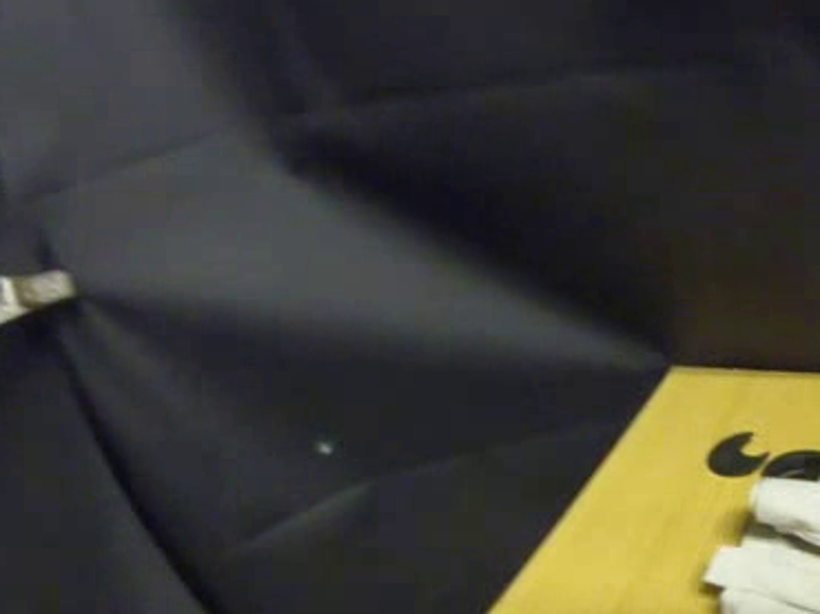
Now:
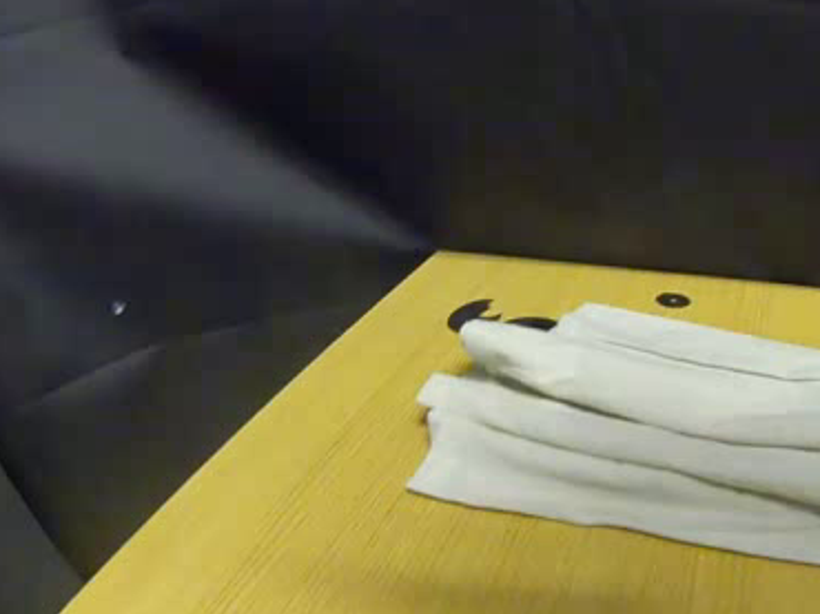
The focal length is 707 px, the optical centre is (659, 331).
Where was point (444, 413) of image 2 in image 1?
[740, 593]
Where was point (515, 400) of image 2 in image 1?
[818, 571]
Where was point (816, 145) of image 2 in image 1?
out of view
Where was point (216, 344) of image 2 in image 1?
[435, 476]
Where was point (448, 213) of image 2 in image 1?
[686, 326]
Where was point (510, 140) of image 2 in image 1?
[765, 250]
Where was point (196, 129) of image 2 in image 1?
[387, 251]
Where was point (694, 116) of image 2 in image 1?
out of view
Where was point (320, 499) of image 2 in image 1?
out of view
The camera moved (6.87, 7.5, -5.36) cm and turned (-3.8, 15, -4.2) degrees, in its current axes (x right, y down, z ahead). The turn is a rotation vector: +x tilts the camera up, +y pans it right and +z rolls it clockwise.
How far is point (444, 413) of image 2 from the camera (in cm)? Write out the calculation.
Same point in image 1: (740, 593)
Lens distortion: too large to triangulate
Depth by eye ~ 41.3 cm
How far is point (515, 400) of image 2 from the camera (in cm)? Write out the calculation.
Same point in image 1: (818, 571)
Lens distortion: too large to triangulate
Depth by eye ~ 42.7 cm
